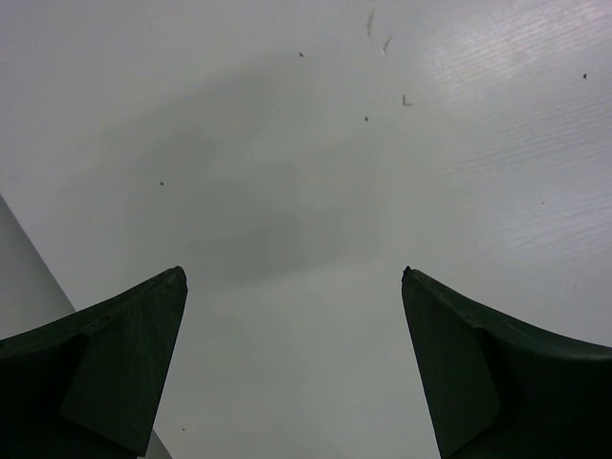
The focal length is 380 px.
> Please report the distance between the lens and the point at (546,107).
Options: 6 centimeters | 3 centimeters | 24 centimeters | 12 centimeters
24 centimeters
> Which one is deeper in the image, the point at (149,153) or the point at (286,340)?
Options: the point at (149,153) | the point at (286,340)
the point at (286,340)
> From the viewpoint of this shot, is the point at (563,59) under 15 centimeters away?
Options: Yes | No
No
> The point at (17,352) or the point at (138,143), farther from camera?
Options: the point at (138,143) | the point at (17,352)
the point at (138,143)
